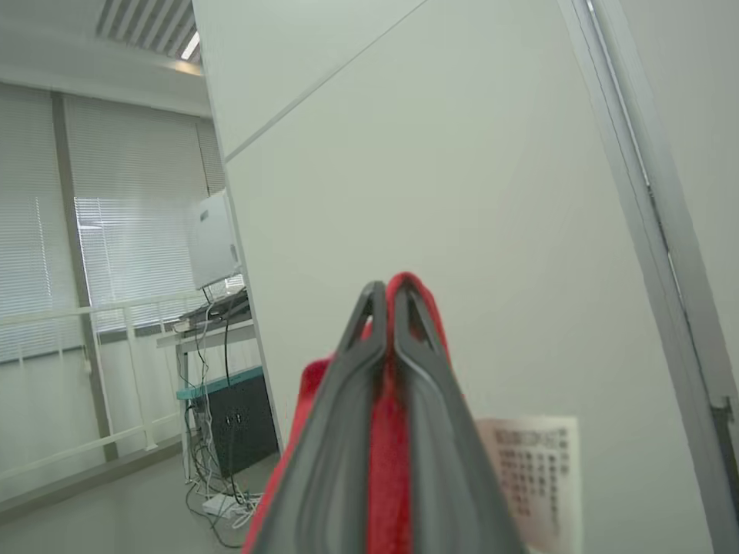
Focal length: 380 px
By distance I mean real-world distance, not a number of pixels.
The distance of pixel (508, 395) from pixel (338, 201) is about 56.9 cm.
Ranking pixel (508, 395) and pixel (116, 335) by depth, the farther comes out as pixel (116, 335).
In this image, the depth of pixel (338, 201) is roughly 91.4 cm.
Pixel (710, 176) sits 45.7 cm from the camera.
